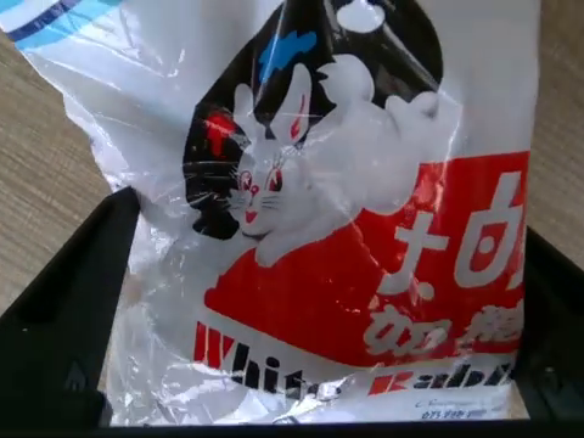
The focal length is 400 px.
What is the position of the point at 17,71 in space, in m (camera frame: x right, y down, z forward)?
(-0.094, -0.051, 0.128)

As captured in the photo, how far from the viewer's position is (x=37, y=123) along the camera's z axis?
0.131 meters

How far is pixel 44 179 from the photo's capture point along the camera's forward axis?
135 millimetres

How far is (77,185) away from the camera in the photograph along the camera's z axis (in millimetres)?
136

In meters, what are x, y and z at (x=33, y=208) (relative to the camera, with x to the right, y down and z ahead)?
(-0.095, -0.004, 0.137)

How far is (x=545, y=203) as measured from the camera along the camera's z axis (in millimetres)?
139

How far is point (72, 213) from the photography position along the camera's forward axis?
0.138 meters

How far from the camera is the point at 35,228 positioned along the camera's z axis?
139mm

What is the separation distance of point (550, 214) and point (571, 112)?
3.3 cm

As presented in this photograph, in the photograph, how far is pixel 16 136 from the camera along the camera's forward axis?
132 mm

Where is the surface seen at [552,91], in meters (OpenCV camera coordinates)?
(0.081, -0.040, 0.131)

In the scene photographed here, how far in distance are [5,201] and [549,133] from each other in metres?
0.187

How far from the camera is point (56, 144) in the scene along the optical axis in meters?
0.133

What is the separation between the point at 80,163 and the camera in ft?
0.442
